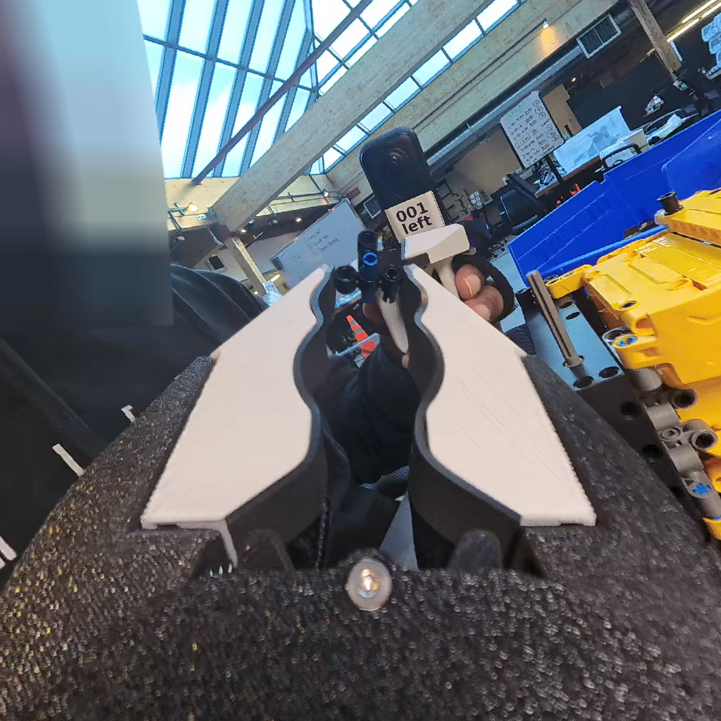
Question: Checking: how far is the spot at (698, 258) from my camera right now (inches)?
Answer: 5.6

Question: Is the spot at (515, 407) or is the spot at (429, 329) the farther one from the camera?
Answer: spot at (429, 329)

Question: The spot at (515, 407) from the spot at (712, 702), distance (inches)?
Answer: 1.7

Question: Guess how far the spot at (260, 448) is from the lens. In inches, please.
Answer: 3.0

